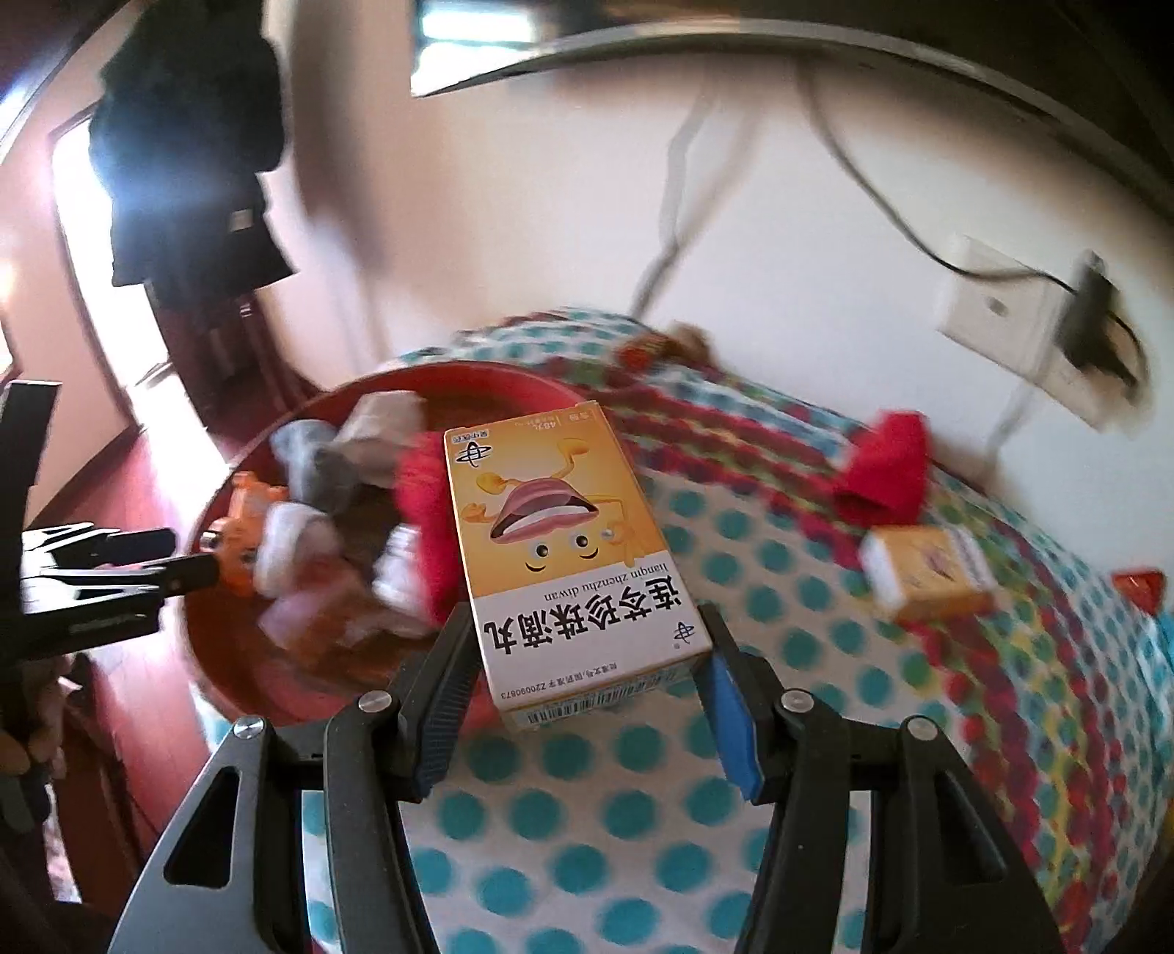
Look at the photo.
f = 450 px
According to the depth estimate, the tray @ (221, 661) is 7.9 in from the camera.
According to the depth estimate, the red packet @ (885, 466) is 10.3 in from the camera.
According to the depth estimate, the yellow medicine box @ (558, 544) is 4.2 in from the camera.
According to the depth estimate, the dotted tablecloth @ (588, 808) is 6.6 in from the camera.
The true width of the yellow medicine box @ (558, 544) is 1.9 in.
